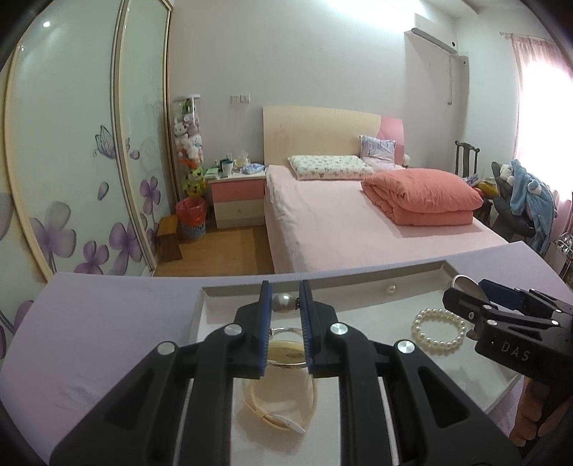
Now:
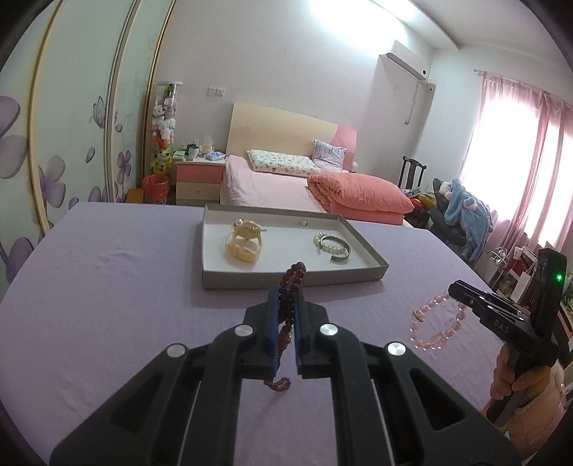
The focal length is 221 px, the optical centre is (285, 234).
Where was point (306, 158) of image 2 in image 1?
[354, 157]
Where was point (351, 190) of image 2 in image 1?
[416, 191]
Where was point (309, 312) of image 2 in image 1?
on the gripper
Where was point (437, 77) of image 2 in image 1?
[467, 48]
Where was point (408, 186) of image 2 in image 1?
[465, 174]
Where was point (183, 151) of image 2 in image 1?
[216, 168]
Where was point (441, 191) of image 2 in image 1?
[502, 176]
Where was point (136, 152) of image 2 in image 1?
[164, 176]
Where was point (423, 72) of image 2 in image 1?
[452, 44]
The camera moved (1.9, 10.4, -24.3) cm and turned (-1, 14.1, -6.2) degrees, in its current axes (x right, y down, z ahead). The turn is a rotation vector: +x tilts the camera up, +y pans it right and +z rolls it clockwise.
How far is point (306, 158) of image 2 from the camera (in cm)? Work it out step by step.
Same point in image 1: (354, 157)
Lens distortion: too large to triangulate
Estimated depth ≈ 228.8 cm
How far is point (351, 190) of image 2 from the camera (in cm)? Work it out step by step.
Same point in image 1: (416, 191)
Lens distortion: too large to triangulate
Estimated depth ≈ 136.9 cm
